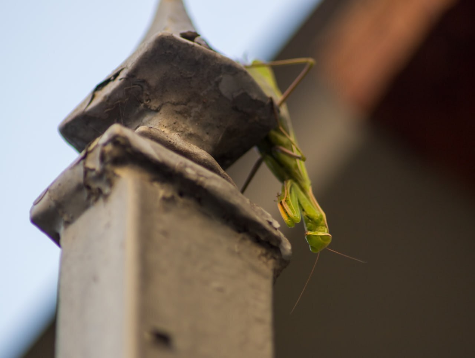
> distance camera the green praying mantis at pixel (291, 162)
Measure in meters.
Approximately 0.227 meters.
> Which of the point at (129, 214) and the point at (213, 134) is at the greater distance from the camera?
The point at (213, 134).
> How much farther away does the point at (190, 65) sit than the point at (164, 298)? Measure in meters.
Approximately 0.033 meters.
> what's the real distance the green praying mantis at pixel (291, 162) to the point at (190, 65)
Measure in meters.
Approximately 0.052 meters.
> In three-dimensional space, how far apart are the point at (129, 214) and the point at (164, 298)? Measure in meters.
Approximately 0.018 meters.
